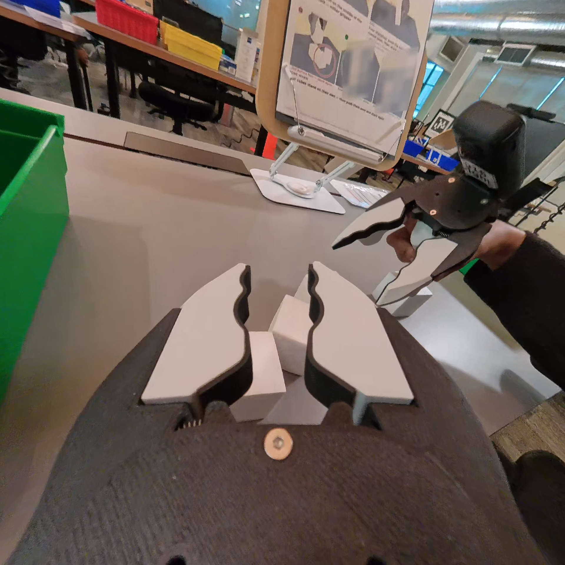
Which is farther out, the spot at (558,465) or the spot at (78,64)?
A: the spot at (558,465)
B: the spot at (78,64)
B

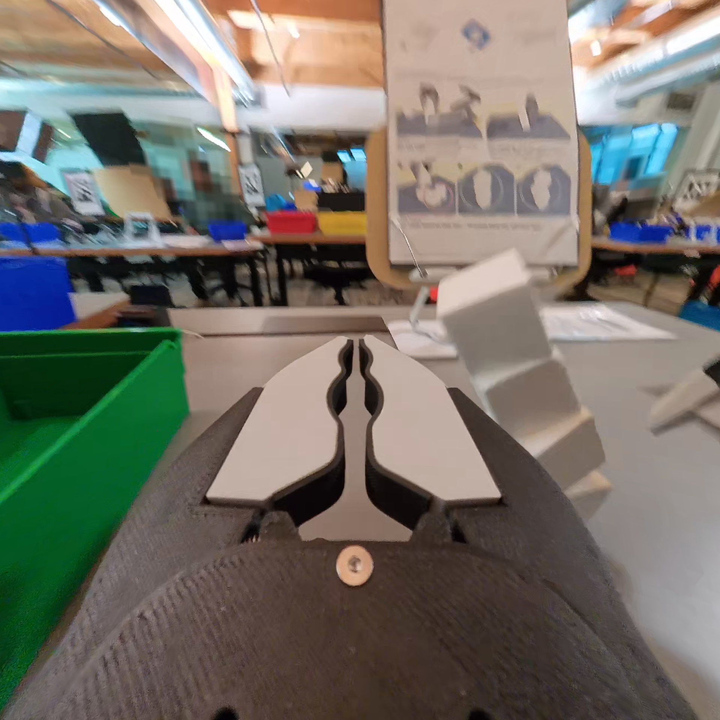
Which is farther out, the spot at (407,80) or the spot at (684,78)?
A: the spot at (407,80)
B: the spot at (684,78)
B

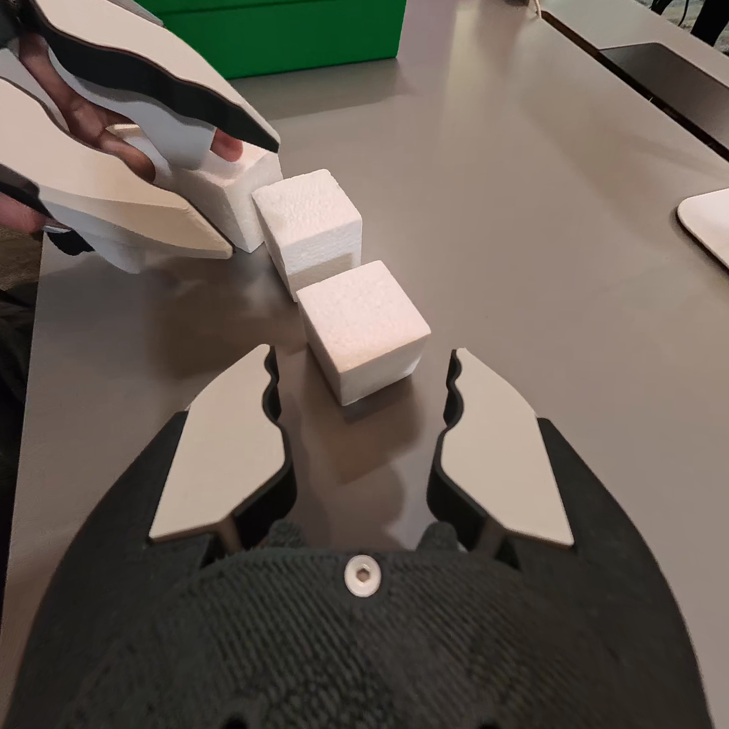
Which is farther out, the spot at (521,286) or the spot at (417,317)?
A: the spot at (521,286)
B: the spot at (417,317)
A

